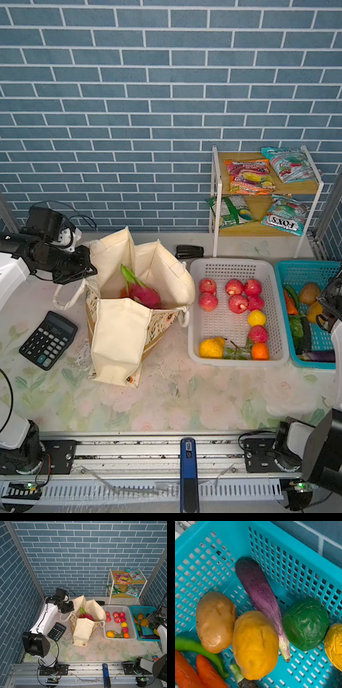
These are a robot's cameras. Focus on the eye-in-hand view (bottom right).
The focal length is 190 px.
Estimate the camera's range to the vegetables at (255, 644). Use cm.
24.6cm
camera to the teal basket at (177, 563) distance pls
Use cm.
27.1cm
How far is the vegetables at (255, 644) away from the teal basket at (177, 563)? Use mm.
147mm
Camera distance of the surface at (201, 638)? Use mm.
281mm
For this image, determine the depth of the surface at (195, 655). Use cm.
32.3cm
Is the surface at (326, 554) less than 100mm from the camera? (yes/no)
No
